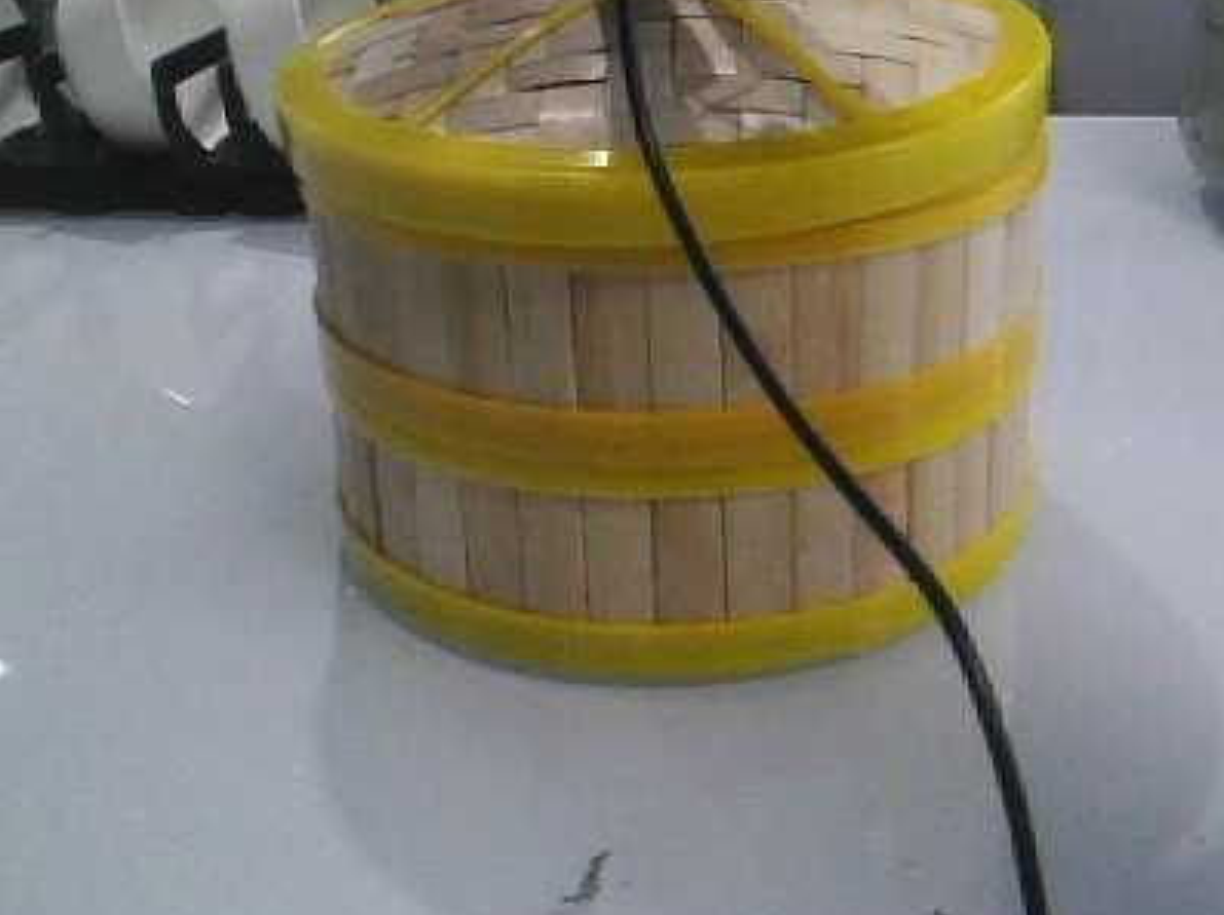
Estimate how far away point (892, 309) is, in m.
0.380
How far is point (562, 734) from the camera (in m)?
0.386
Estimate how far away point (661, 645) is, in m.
0.394
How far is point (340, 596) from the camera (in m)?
0.446
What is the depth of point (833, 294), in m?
0.370
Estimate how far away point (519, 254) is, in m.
0.359
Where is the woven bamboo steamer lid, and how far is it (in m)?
(812, 103), 0.373 m
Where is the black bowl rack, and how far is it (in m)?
(13, 140), 0.846 m
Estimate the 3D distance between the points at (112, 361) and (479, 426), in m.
0.302
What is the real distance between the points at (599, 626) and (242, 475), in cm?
18.8
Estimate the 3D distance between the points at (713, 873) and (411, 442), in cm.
13.8
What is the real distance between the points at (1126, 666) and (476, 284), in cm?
20.0
